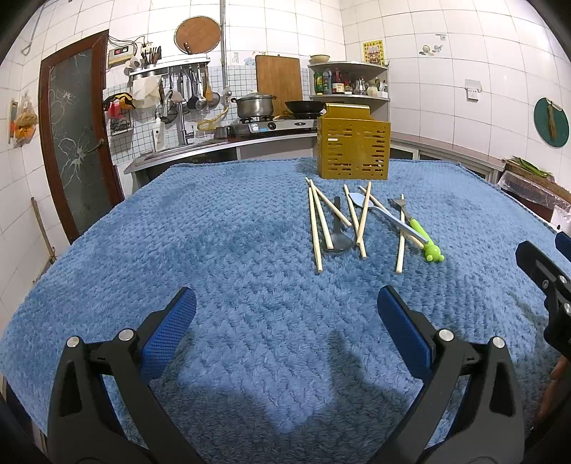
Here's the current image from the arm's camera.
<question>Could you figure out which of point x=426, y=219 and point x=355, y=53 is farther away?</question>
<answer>Point x=355, y=53.</answer>
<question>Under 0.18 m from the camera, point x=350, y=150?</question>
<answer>Nope.</answer>
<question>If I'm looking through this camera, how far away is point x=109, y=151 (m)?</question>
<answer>1.14 m.</answer>
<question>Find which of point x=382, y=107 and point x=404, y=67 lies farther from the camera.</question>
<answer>Point x=382, y=107.</answer>
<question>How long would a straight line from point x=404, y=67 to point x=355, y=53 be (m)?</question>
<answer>0.62 m.</answer>
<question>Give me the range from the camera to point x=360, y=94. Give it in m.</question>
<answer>1.60 m.</answer>
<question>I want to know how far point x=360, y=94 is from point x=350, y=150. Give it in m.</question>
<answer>1.65 m.</answer>
